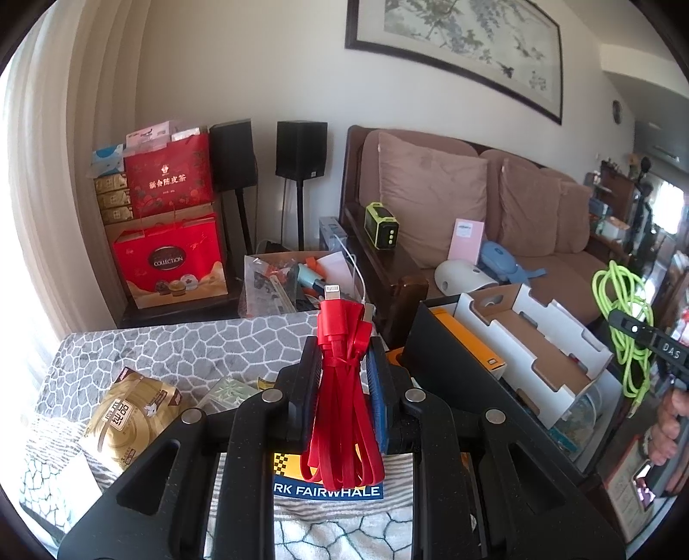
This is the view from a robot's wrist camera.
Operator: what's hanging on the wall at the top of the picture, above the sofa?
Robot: It's a framed picture of branches and flowers.
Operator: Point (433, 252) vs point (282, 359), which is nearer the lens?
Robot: Depth-wise, of point (433, 252) and point (282, 359), the nearer is point (282, 359).
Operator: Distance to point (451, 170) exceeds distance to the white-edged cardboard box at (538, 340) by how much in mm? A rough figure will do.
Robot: The depth offset of point (451, 170) relative to the white-edged cardboard box at (538, 340) is 587mm.
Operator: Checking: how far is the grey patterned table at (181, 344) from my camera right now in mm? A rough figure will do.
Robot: Measured from the camera, the grey patterned table at (181, 344) is 347mm away.
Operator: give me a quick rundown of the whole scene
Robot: It's a cluttered living room with a brown cushioned sofa under a large framed picture, and two black speakers on stands near a pale curtain. In front there's a grey and white patterned surface with packages on it, and several boxes sit around it. A black gripper is holding a bundled red cable, and a hand at the right edge is holding another device with a green cable.
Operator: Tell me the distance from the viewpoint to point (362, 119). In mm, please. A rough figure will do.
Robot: The image puts point (362, 119) at a depth of 1037mm.
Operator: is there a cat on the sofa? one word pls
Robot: No
